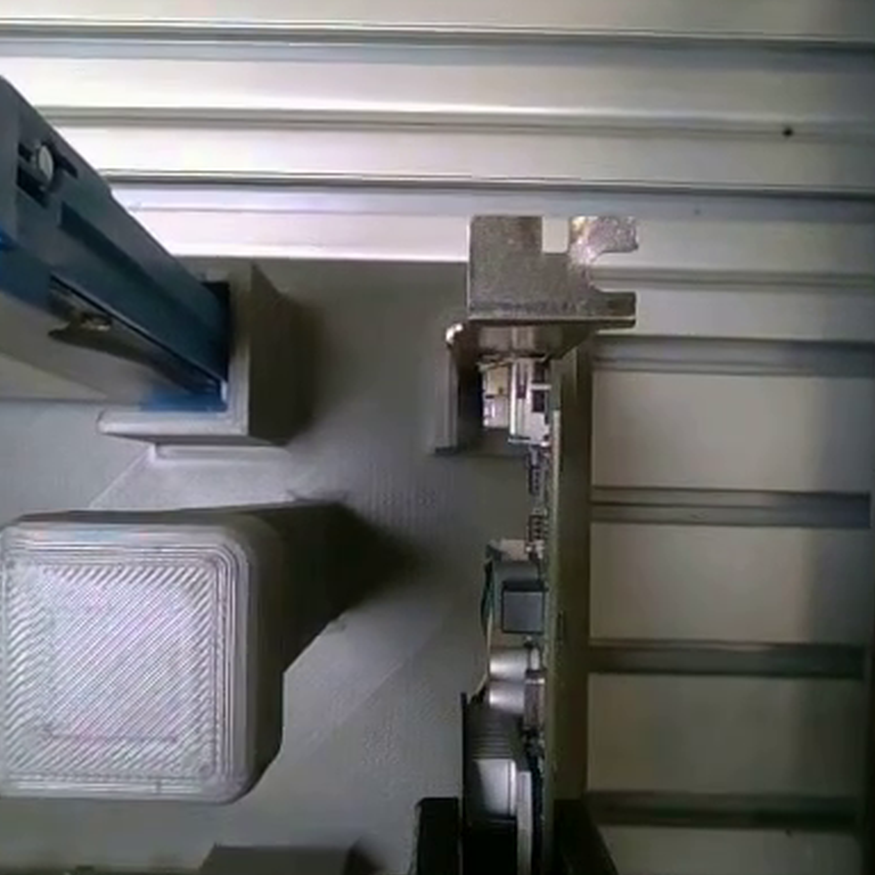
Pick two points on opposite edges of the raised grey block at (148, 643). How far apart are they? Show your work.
Physical size ≈ 2.7 cm
Edges: (148, 513), (148, 798)
Apparent size = 798 − 513 = 285 px
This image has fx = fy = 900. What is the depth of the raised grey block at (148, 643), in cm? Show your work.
Depth = focal length × physical size ÷ apparent size = 900 × 2.7 ÷ 285 = 8.5 cm
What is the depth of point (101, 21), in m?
0.237
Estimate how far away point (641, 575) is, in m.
0.231
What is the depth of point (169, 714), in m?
0.084
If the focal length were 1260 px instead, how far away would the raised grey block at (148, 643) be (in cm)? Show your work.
Depth = focal length × physical size ÷ apparent size = 1260 × 2.7 ÷ 285 = 11.9 cm
